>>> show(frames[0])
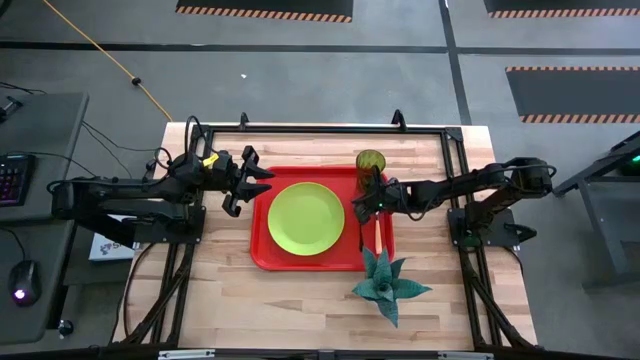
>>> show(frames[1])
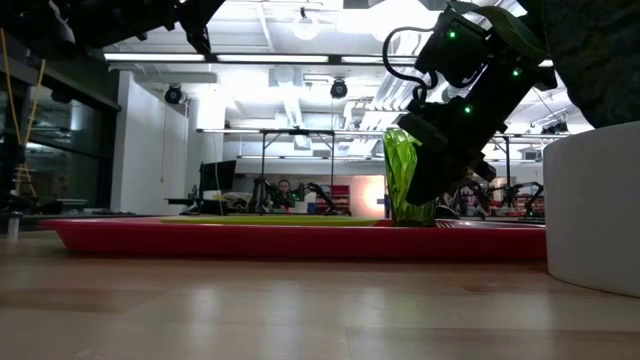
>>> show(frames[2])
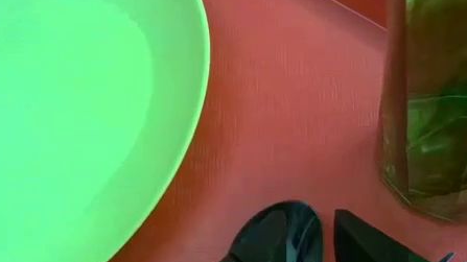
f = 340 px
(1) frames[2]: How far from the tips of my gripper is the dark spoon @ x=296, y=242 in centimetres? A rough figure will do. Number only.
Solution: 3
